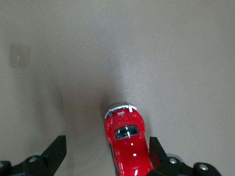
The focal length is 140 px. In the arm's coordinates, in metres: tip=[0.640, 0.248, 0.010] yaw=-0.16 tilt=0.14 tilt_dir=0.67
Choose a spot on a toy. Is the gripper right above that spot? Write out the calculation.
Toy: at (126, 143)
Where the gripper would land: (109, 140)
Error right in the image: about 0.018 m
Error up in the image: about 0.003 m
Image right, in the arm's axes = (cos(yaw), sin(yaw)) = (cos(-0.16), sin(-0.16)) = (0.987, -0.159)
Image up, in the arm's axes = (-sin(yaw), cos(yaw)) = (0.159, 0.987)
Move = error right * image right + error up * image up = 0.018 * (0.987, -0.159) + 0.003 * (0.159, 0.987) = (0.018, 0.000) m
Target = tip + move = (0.640, 0.248) + (0.018, 0.000) = (0.658, 0.248) m
Length of the move = sqrt(0.018^2 + 0.000^2) = 0.018 m
Lined up (within 0.02 m)? 0.018 < 0.02, so yes
